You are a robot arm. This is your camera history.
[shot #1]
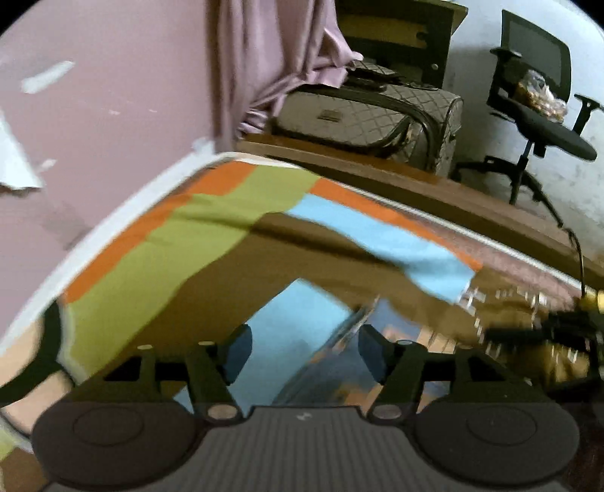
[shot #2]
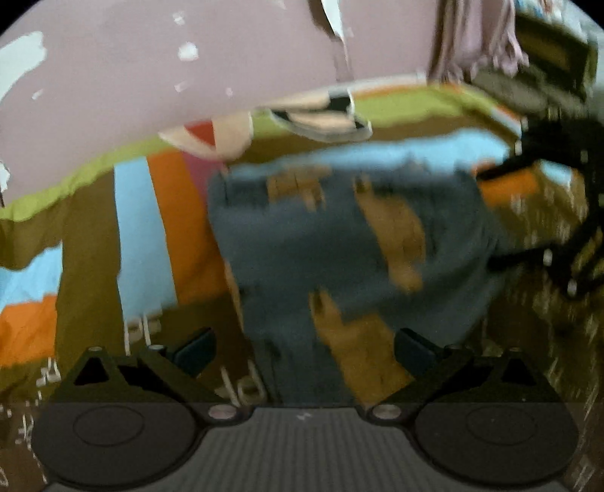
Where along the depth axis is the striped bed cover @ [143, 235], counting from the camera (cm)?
20.4
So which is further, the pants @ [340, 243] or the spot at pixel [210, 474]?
pants @ [340, 243]
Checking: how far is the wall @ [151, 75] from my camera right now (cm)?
27.1
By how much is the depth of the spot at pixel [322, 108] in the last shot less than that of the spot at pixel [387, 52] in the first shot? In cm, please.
10.1
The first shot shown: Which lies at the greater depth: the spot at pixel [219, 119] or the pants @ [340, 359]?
spot at pixel [219, 119]
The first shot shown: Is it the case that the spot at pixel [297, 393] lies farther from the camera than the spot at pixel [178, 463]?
Yes
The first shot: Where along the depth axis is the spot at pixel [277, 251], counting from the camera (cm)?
25.3
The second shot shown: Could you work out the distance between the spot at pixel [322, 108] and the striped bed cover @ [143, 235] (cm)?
29.6
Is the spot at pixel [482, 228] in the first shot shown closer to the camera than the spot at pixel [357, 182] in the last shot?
No
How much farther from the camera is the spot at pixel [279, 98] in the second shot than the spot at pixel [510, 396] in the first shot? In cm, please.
36.8
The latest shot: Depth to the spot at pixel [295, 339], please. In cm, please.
15.3
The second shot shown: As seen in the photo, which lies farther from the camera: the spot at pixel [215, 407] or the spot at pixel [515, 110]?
spot at pixel [515, 110]
